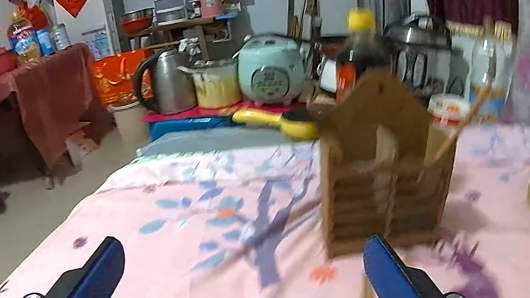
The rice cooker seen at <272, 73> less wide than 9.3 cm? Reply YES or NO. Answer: NO
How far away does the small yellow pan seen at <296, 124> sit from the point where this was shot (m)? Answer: That's 0.669 m.
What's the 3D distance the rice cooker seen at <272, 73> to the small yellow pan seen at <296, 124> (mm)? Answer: Roughly 266 mm in a straight line.
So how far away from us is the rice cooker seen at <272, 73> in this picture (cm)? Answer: Estimated at 86.8 cm.
